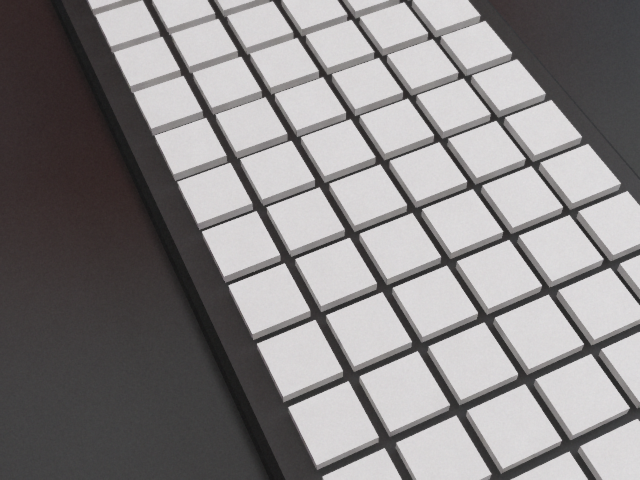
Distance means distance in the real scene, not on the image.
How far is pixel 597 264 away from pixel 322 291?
0.239 feet

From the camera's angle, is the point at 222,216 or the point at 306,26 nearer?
the point at 222,216

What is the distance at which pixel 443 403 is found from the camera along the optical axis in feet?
0.746

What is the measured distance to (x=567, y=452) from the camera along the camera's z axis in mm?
220

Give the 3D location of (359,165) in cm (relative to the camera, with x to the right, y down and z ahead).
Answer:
(1.1, -2.1, 27.1)

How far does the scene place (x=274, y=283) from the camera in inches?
9.74

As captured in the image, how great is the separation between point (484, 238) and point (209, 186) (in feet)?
0.252

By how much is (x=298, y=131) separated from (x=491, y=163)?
5.6cm

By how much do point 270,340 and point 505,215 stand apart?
0.073 meters

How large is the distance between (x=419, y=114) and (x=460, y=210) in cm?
3.9

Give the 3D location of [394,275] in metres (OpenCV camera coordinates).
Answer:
(0.019, 0.009, 0.248)

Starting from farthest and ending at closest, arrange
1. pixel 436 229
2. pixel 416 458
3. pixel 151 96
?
pixel 151 96 > pixel 436 229 > pixel 416 458

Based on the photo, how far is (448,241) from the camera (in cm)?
25.4

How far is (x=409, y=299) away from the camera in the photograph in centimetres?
24.4

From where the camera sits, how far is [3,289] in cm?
26.7

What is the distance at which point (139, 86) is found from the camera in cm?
29.0

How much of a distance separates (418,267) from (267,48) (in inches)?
3.62

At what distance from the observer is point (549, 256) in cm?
25.1

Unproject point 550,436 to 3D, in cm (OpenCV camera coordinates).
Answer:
(5.4, 4.6, 22.2)

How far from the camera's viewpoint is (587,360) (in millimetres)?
234

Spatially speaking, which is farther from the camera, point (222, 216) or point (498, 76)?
point (498, 76)

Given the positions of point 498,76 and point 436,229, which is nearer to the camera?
point 436,229

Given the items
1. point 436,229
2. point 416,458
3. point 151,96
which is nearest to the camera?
point 416,458
